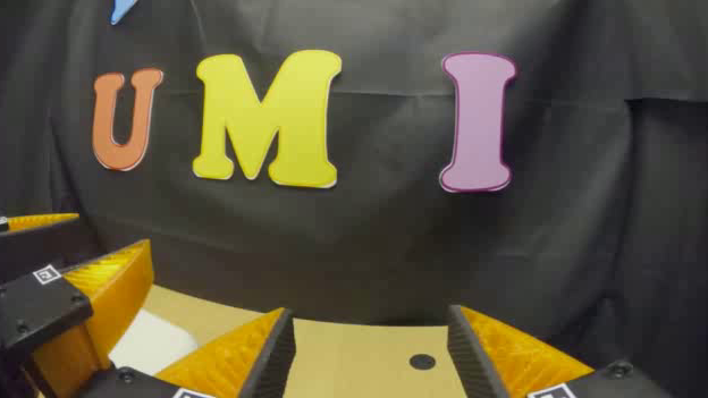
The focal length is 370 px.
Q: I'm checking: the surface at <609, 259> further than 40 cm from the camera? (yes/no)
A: yes
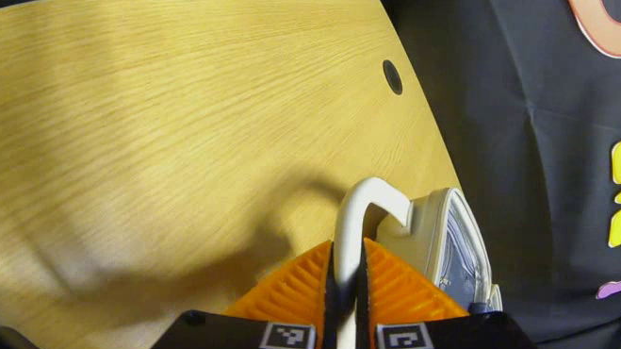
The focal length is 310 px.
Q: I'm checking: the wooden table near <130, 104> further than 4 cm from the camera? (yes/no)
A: yes
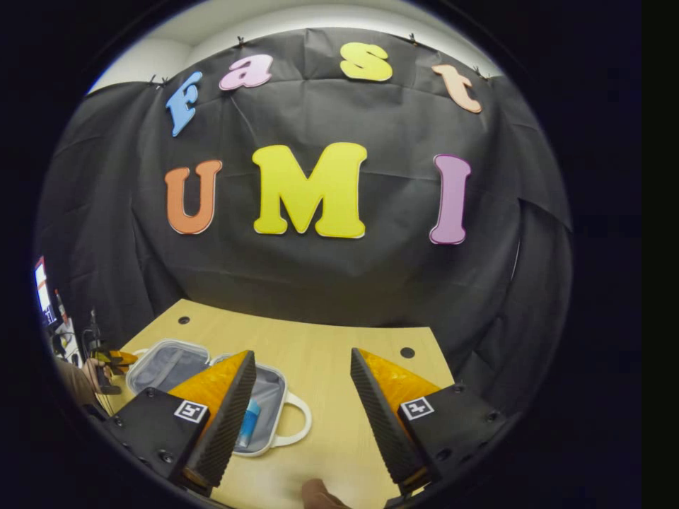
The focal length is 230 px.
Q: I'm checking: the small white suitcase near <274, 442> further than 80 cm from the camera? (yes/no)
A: no
